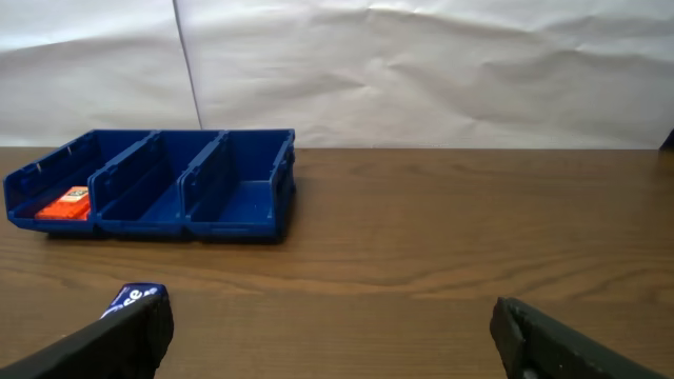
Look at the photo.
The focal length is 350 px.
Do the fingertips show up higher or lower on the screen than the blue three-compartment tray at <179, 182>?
lower
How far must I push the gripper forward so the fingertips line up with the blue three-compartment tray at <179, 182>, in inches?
9.4
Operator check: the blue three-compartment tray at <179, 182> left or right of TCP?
left
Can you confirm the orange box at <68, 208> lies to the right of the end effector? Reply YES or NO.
NO
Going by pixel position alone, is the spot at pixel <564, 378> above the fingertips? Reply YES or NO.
NO
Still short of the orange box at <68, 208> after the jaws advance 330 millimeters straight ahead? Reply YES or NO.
NO
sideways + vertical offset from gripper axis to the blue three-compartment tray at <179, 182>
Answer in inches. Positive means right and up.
[-6.5, -3.3]
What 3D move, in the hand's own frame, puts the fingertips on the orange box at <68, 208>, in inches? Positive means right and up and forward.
[-12.4, -5.2, 10.3]
